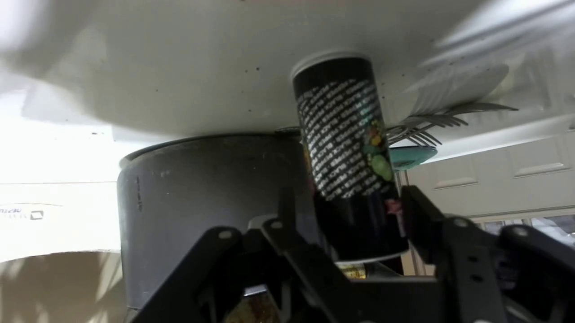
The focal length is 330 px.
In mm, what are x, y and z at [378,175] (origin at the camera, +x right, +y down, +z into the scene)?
(39, 5, 144)

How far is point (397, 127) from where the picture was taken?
31.4 cm

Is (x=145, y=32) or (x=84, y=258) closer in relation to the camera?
(x=145, y=32)

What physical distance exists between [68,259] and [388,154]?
70.3 centimetres

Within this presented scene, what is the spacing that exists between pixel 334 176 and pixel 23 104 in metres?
0.147

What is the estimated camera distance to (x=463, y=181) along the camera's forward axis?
5.020 ft

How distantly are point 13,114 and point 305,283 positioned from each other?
168 mm

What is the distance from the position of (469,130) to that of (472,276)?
1.169 ft

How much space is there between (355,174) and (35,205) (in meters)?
0.337

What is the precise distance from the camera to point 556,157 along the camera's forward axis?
1.298m

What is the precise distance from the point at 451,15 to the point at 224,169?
0.565 feet

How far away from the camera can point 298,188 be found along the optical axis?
0.895 ft

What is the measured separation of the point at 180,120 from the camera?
0.680ft

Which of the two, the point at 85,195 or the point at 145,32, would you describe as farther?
the point at 85,195

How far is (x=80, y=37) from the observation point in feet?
0.363

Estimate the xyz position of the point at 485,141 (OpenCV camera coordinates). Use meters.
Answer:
(0.304, -0.033, 0.511)

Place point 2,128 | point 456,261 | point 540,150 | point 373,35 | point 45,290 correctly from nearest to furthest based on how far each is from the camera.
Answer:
point 456,261 < point 373,35 < point 2,128 < point 45,290 < point 540,150

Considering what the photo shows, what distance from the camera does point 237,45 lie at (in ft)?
0.432

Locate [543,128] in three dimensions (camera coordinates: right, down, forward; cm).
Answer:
(36.0, -4.9, 46.8)

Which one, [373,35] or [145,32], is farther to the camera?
[373,35]

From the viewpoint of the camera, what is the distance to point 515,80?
8.99 inches

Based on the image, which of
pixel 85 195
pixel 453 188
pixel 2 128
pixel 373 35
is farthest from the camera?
pixel 453 188

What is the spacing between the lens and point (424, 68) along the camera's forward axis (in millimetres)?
182
